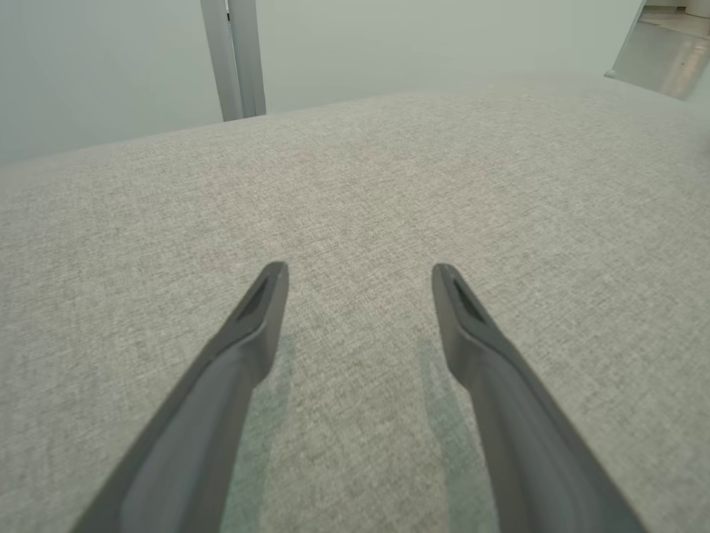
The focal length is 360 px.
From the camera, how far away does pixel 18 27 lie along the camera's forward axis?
35.9 cm

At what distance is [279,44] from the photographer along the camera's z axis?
527 mm

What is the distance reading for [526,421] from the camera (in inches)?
2.49

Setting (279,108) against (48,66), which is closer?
(48,66)

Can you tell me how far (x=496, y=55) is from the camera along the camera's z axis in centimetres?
75.3

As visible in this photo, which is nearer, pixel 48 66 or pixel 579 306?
pixel 579 306

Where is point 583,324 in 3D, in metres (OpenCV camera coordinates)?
(0.085, 0.022, 0.136)

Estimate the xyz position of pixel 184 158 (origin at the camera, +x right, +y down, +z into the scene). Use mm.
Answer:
(-103, -65, 212)

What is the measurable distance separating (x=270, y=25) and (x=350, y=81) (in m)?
0.168

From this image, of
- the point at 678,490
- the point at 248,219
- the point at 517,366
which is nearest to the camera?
the point at 517,366

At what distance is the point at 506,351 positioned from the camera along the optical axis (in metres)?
0.075

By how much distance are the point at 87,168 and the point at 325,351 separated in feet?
0.629

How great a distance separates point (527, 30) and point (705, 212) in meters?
0.741

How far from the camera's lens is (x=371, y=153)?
223 millimetres

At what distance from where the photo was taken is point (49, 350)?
11.1 cm

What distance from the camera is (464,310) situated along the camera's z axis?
0.086 m

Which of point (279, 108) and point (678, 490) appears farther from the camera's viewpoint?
point (279, 108)

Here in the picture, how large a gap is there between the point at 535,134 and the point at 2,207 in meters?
0.333

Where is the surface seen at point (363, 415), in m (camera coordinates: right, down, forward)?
(0.002, 0.043, 0.105)

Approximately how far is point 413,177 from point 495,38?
2.348 ft

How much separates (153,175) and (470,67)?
2.420ft

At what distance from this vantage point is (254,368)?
3.13 inches

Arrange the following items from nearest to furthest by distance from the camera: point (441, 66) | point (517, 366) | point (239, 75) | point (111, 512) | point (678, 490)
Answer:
point (111, 512) < point (517, 366) < point (678, 490) < point (239, 75) < point (441, 66)
